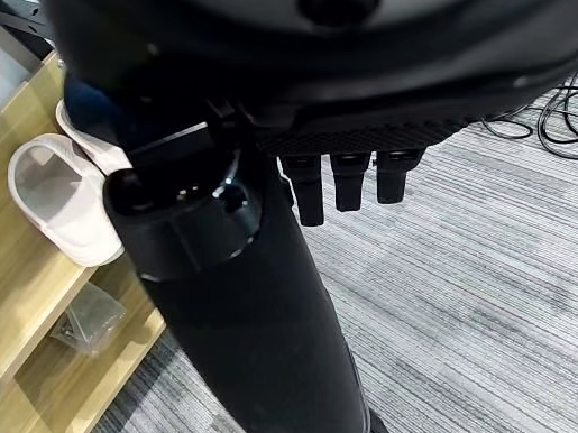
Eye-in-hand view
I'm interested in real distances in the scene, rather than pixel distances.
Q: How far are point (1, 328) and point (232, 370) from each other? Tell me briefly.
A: 45.9 centimetres
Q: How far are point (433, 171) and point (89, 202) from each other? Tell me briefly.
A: 56.7 centimetres
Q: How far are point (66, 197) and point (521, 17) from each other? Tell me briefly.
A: 46.7 centimetres
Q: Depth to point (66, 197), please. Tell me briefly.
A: Looks like 41.0 centimetres.
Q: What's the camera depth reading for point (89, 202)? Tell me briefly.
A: Its depth is about 39.8 centimetres.
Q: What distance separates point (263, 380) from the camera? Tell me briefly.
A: I'd say 6.7 centimetres.
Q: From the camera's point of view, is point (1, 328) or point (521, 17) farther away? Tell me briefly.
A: Point (1, 328), it's more distant.
